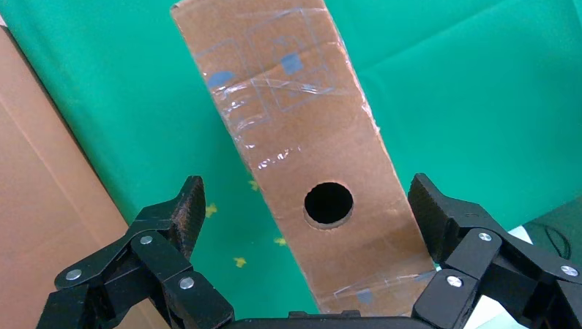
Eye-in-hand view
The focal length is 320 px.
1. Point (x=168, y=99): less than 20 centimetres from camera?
No
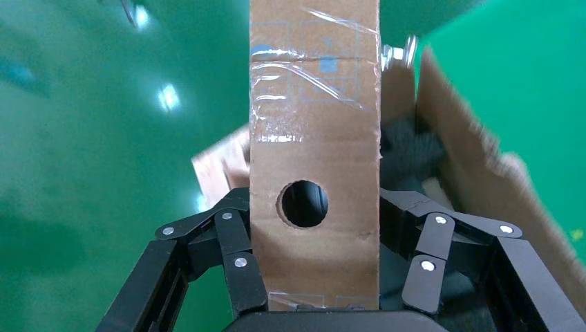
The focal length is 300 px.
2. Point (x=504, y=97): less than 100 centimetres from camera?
Yes
